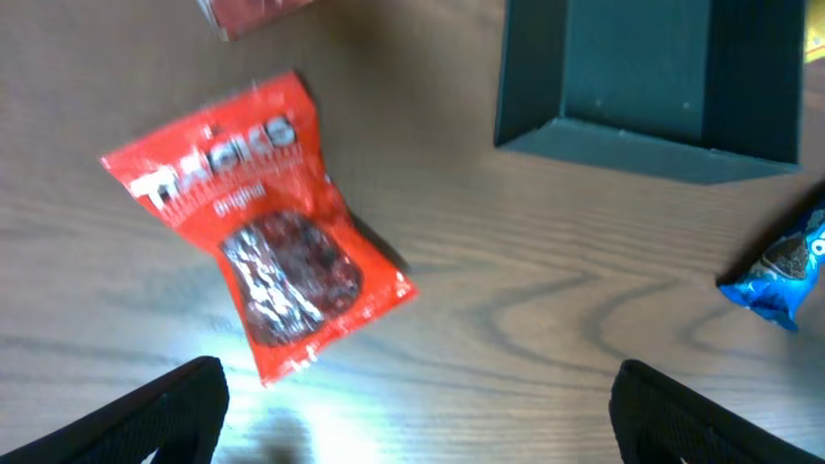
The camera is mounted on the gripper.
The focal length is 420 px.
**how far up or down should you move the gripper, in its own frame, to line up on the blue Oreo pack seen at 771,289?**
The up/down move of the end effector in its own frame that lines it up with the blue Oreo pack seen at 771,289 is 11.9cm down.

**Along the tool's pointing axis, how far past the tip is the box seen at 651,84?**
Depth-wise, along the approach, the box seen at 651,84 lies in front of the fingers by 30.2cm.

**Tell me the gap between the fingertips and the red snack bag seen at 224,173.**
The distance from the fingertips to the red snack bag seen at 224,173 is 18.4cm.

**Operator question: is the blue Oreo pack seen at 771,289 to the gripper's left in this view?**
no

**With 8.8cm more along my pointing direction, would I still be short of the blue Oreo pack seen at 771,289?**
yes

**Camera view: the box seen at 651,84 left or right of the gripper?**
The box seen at 651,84 lies to the gripper's right.

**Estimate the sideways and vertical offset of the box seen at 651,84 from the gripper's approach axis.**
To line the gripper up with the box seen at 651,84 in its own frame, it should move 20.0cm right and 3.0cm up.

